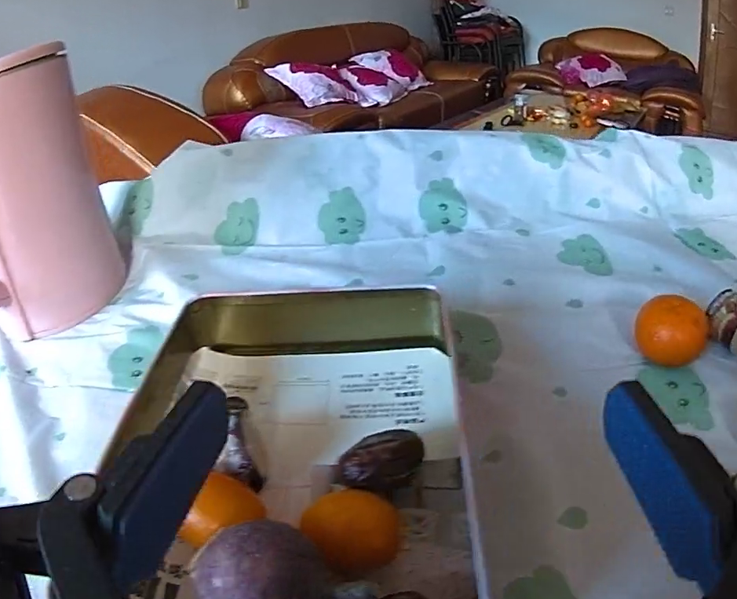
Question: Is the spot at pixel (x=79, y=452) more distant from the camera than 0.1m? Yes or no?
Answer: yes

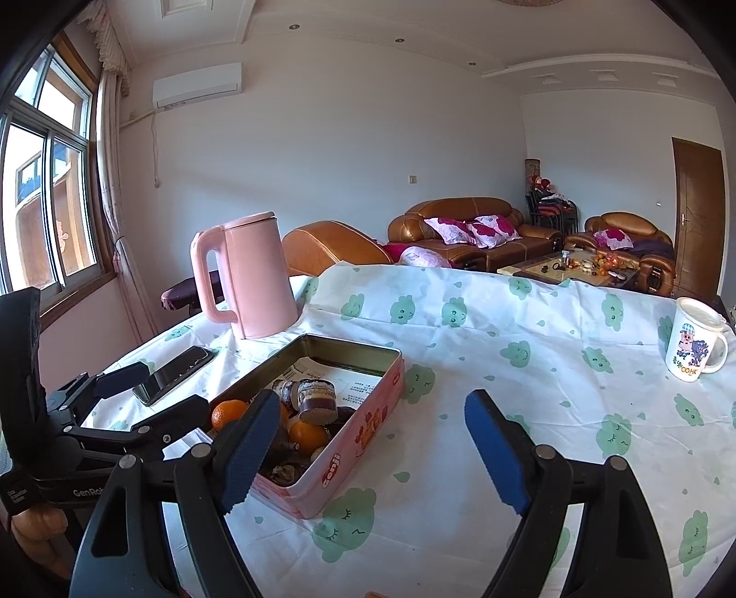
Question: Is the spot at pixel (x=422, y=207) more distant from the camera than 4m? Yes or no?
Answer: no

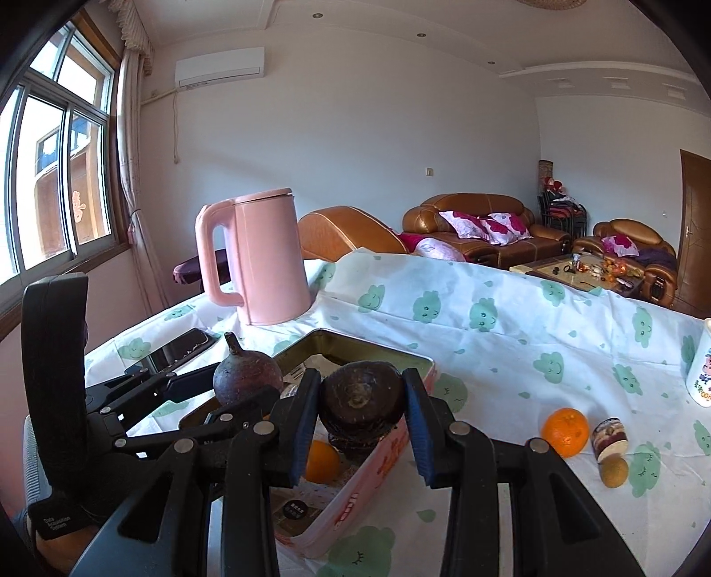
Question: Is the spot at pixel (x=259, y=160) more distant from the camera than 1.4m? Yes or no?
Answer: yes

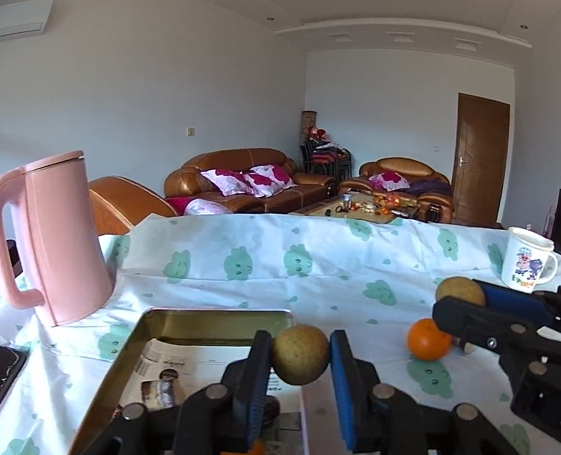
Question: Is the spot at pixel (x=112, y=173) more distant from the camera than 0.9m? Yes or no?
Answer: yes

